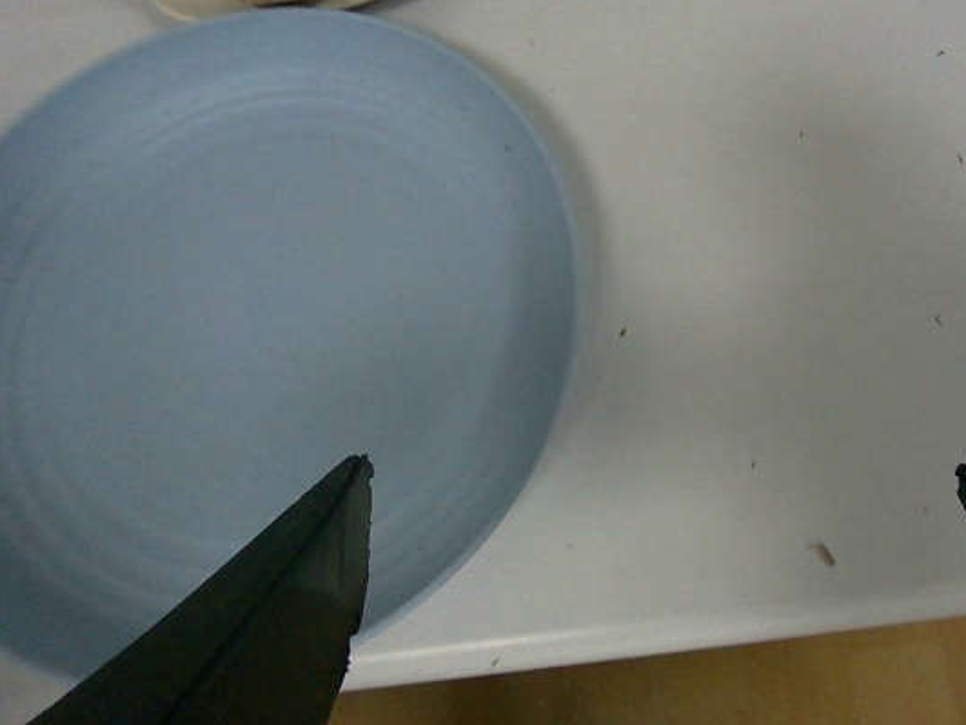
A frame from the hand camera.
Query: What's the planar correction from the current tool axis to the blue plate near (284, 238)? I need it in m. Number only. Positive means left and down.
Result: 0.11, 0.04
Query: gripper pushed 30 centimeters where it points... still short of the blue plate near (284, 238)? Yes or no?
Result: no
